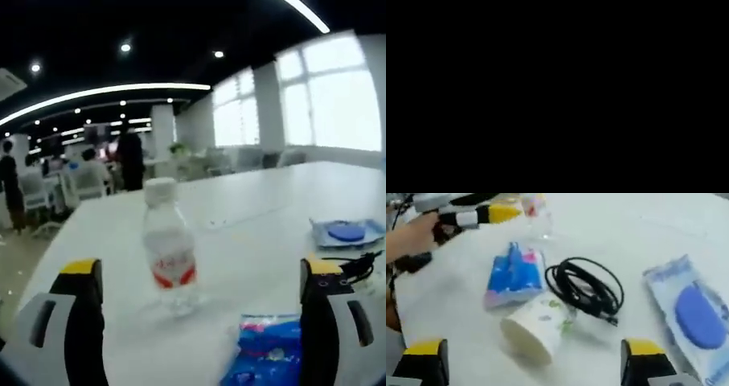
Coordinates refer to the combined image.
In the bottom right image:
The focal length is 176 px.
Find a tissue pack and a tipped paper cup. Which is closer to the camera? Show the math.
Tissue pack: pixel (514, 272), depth: about 28.8 cm
Tipped paper cup: pixel (539, 322), depth: about 16.4 cm
Compare the depths: 16.4 < 28.8
Closer to the camera: tipped paper cup
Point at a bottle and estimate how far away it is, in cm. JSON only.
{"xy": [534, 209], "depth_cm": 36.2}
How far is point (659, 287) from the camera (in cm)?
21.0
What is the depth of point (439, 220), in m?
0.26
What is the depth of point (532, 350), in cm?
17.3
